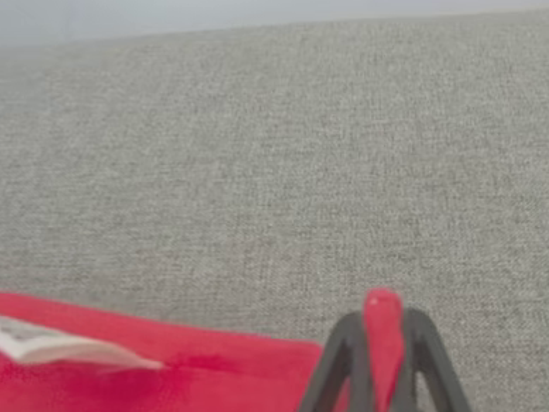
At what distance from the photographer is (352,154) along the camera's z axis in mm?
205

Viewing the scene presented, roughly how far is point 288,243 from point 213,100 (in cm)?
8.3

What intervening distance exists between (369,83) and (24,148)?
111 mm

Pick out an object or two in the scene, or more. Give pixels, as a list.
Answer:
- white label (17, 337)

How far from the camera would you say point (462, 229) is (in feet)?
0.562

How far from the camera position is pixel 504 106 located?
21.3cm

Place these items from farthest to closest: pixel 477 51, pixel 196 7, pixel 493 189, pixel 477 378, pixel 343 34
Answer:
1. pixel 196 7
2. pixel 343 34
3. pixel 477 51
4. pixel 493 189
5. pixel 477 378

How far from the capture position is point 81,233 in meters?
0.198

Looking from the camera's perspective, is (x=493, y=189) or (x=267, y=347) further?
(x=493, y=189)

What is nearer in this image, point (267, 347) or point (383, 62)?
point (267, 347)

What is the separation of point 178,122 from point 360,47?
0.074 metres

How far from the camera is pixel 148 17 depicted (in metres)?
0.455

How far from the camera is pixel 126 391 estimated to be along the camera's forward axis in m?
0.148

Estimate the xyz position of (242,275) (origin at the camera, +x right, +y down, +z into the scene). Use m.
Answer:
(-0.008, 0.017, 0.172)

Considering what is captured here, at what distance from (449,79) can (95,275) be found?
0.128m

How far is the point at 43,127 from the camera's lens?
0.818 feet

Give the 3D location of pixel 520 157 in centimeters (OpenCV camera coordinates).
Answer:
(6.9, -1.5, 19.1)

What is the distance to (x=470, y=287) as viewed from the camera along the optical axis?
0.156 m
